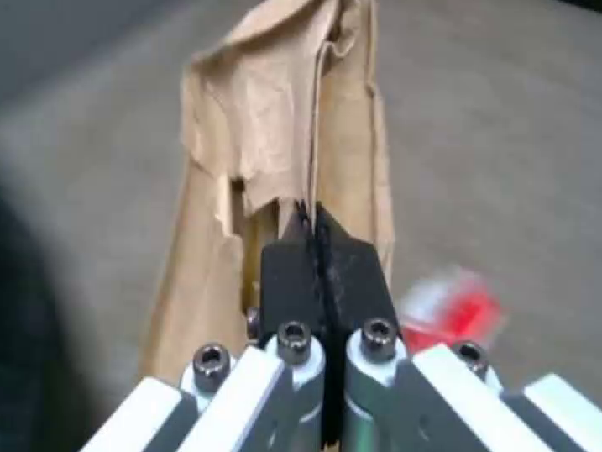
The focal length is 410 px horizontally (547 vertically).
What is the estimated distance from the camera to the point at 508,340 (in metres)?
0.587

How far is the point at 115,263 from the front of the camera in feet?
1.858

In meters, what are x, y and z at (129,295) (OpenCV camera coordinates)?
(-0.235, 0.071, 0.544)

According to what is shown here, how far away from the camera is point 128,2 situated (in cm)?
92.4

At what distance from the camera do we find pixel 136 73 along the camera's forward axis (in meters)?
0.801

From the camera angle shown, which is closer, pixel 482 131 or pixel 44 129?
pixel 44 129

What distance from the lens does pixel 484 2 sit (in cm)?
113.8

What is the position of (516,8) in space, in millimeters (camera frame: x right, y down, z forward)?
(578, -438, 1141)

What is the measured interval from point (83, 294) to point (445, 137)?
66.7 centimetres

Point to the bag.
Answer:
(288, 149)

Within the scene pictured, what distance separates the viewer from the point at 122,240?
1.930ft

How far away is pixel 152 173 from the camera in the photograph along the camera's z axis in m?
0.665

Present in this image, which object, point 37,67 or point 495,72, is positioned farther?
point 495,72

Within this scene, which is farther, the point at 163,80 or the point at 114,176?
the point at 163,80

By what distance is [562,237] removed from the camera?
0.707 metres

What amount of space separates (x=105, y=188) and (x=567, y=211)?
0.787 metres

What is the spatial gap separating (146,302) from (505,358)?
1.610ft

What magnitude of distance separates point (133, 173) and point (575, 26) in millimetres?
1139
